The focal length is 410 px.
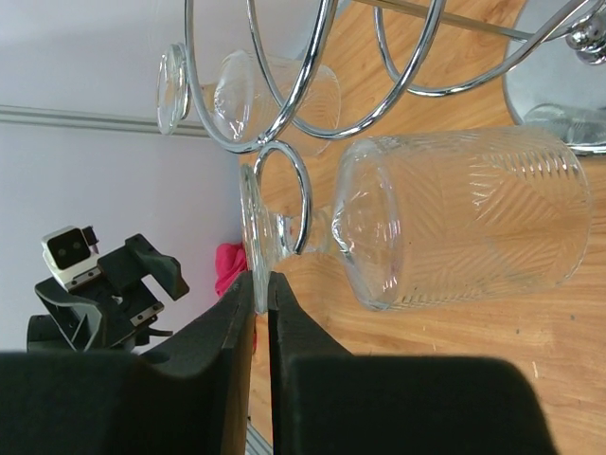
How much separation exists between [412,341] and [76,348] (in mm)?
353

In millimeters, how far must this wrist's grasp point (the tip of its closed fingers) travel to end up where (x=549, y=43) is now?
265

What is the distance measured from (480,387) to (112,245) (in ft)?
3.27

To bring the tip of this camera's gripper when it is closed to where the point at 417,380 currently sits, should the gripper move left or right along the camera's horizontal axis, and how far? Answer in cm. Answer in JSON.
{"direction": "right", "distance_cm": 2.4}

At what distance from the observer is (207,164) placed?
103.4cm

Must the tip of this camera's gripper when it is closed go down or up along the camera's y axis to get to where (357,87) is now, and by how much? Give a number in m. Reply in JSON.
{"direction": "up", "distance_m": 0.199}

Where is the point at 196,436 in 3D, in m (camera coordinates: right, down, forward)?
(-0.015, 0.029, 0.055)

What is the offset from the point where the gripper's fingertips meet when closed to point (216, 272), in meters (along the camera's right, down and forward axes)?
(-0.204, 0.094, 0.866)

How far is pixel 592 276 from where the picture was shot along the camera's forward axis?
0.909ft

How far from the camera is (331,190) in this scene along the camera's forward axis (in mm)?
590

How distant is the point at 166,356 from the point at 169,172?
98.5cm

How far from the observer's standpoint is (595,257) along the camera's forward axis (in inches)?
10.84

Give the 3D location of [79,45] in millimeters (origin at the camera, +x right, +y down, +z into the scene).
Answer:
(-364, -297, 635)

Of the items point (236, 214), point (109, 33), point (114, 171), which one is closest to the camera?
point (109, 33)

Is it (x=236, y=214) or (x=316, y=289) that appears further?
(x=236, y=214)

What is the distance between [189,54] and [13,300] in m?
0.85

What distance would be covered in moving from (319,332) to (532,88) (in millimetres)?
286

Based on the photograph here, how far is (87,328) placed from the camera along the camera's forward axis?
0.40m

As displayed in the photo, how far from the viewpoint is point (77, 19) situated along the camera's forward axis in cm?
57.5

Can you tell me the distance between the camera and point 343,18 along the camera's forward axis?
56.1 centimetres

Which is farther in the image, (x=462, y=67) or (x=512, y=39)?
(x=462, y=67)

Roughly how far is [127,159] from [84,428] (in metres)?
1.02

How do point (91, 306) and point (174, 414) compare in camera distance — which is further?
point (91, 306)

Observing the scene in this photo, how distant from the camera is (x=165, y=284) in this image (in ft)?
1.51

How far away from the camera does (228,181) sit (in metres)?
1.05

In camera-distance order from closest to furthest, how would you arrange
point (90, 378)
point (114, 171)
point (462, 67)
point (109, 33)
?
point (90, 378) < point (462, 67) < point (109, 33) < point (114, 171)

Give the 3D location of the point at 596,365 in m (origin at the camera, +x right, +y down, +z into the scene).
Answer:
(0.191, 0.090, 0.275)
